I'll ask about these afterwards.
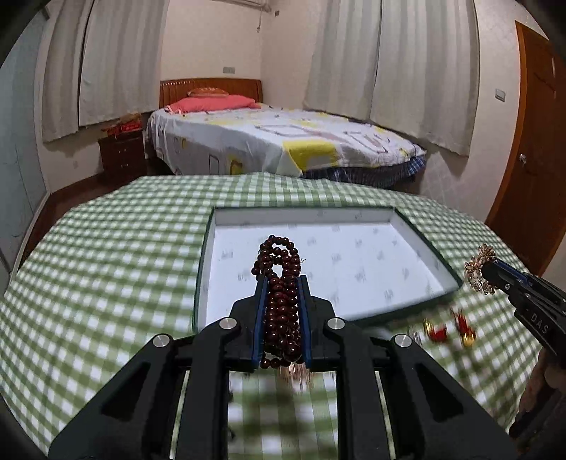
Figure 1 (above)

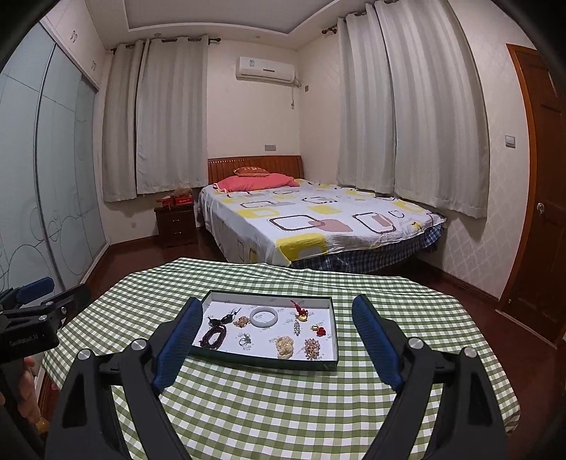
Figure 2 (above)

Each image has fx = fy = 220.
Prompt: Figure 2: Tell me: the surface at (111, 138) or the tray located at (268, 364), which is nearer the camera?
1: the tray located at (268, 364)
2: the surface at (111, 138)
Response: 1

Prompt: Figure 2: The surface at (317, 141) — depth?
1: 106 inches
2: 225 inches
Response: 1

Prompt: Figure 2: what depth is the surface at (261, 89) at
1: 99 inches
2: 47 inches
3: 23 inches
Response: 1

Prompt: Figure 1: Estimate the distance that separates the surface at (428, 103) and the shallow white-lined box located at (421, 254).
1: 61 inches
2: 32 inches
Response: 1

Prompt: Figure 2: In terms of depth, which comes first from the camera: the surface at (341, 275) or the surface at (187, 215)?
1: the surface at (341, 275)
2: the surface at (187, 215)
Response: 1

